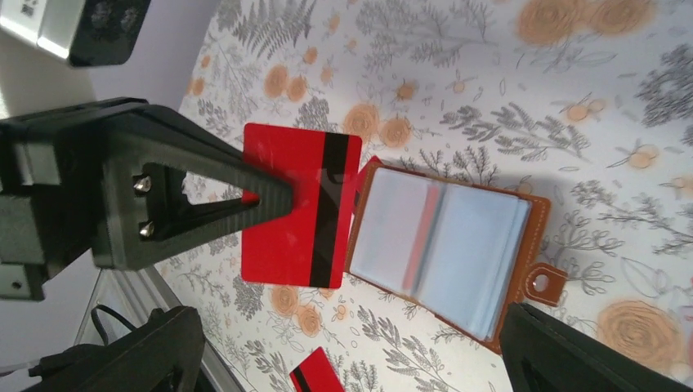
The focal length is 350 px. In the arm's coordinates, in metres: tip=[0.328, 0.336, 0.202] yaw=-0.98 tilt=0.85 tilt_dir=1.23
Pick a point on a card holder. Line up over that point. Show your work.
Card holder: pixel (446, 248)
Going straight down, the gripper lands at: (500, 293)
Gap right in the image ~ -0.038 m
Gap up in the image ~ 0.031 m
Image right, in the arm's axes = (cos(yaw), sin(yaw)) = (cos(-0.98), sin(-0.98)) = (0.557, -0.830)
Image up, in the arm's axes = (-sin(yaw), cos(yaw)) = (0.830, 0.557)
Move = gap right * image right + gap up * image up = -0.038 * (0.557, -0.830) + 0.031 * (0.830, 0.557) = (0.005, 0.049) m
Goal = tip + move = (0.328, 0.336) + (0.005, 0.049) = (0.333, 0.385) m
Distance to move = sqrt(0.005**2 + 0.049**2) = 0.049 m
Lined up to begin with (within 0.02 m)? 0.049 >= 0.02, so no
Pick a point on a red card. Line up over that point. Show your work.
Red card: pixel (294, 245)
Going straight down, the gripper lands at: (500, 293)
Gap right in the image ~ -0.066 m
Gap up in the image ~ 0.027 m
Image right, in the arm's axes = (cos(yaw), sin(yaw)) = (cos(-0.98), sin(-0.98)) = (0.557, -0.830)
Image up, in the arm's axes = (-sin(yaw), cos(yaw)) = (0.830, 0.557)
Move = gap right * image right + gap up * image up = -0.066 * (0.557, -0.830) + 0.027 * (0.830, 0.557) = (-0.014, 0.070) m
Goal = tip + move = (0.328, 0.336) + (-0.014, 0.070) = (0.314, 0.406) m
Distance to move = sqrt((-0.014)**2 + 0.070**2) = 0.071 m
Lined up to begin with (within 0.02 m)? 0.071 >= 0.02, so no
